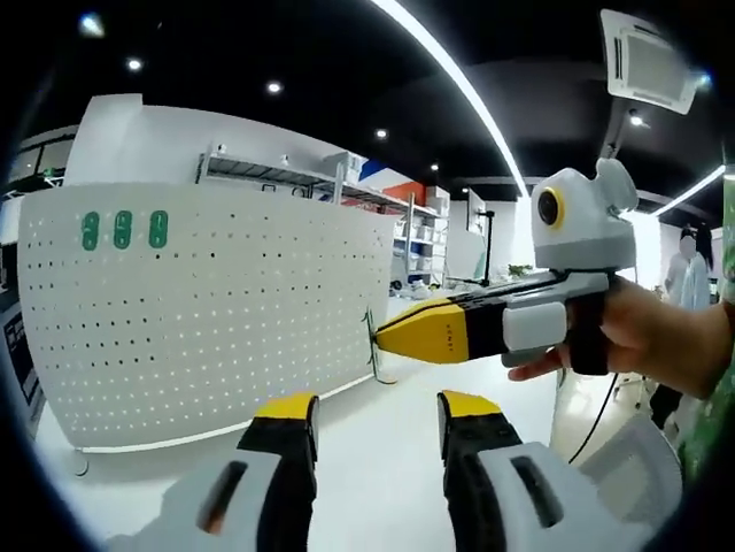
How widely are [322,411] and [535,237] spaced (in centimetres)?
43.0

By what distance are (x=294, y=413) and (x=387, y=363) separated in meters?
0.57

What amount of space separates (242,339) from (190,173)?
2.58 meters

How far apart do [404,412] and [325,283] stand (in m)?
0.29

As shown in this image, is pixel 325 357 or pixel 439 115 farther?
pixel 439 115

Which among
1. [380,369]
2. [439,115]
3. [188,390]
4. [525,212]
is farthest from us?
[525,212]

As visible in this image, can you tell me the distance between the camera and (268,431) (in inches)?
2.65

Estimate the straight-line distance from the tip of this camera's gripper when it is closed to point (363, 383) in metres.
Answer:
0.43

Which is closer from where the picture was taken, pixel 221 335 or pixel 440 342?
pixel 440 342

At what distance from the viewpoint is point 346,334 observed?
46.9cm

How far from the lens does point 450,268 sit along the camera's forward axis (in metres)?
5.26

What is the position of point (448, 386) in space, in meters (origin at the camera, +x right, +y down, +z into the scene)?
(0.176, 0.247, 0.516)

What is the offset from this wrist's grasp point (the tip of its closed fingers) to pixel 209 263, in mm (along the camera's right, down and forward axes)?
(-208, -73, 136)

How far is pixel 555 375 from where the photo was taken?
0.52 m

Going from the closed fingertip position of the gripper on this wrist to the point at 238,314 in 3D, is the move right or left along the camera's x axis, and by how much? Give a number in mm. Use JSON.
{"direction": "left", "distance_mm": 187}

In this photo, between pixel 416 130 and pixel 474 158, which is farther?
pixel 474 158

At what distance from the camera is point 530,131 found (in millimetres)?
2440

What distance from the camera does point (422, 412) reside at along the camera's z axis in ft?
1.37

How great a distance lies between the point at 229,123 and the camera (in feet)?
6.47

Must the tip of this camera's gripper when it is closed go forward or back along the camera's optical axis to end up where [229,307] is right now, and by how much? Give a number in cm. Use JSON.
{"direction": "forward", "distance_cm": 16.5}

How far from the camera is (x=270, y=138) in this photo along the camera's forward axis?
7.963 ft

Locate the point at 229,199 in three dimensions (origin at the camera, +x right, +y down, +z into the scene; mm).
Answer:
(-190, -108, 265)

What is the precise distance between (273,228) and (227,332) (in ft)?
0.54

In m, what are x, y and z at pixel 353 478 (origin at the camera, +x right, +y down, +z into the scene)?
(-0.028, 0.268, 0.250)

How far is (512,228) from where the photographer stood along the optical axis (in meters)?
4.88

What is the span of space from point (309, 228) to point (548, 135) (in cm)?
385.9

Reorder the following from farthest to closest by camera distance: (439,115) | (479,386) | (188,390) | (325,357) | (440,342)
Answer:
(439,115), (479,386), (325,357), (188,390), (440,342)
